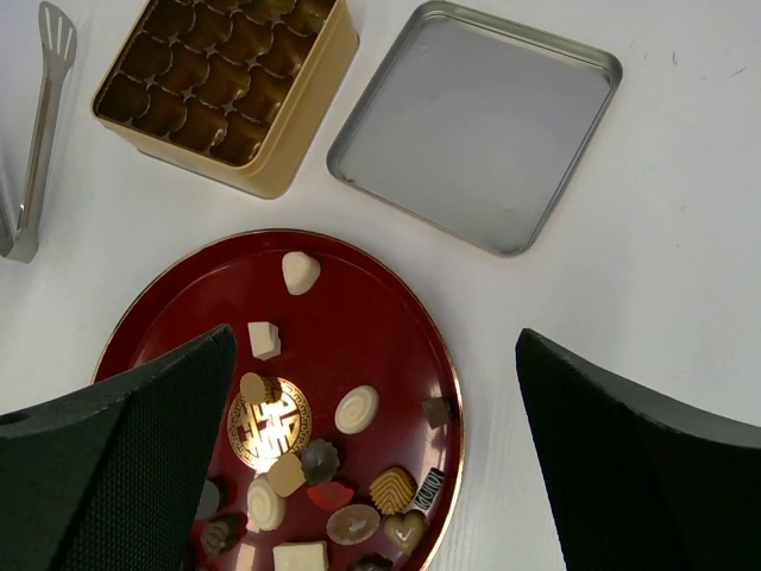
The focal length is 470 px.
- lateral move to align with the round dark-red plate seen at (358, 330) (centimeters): left: 1.6
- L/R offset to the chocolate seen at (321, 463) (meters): left: 0.040
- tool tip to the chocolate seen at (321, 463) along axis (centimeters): 3.0
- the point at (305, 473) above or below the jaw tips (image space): below
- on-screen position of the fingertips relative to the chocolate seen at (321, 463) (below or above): above
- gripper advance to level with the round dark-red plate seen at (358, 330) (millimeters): 123
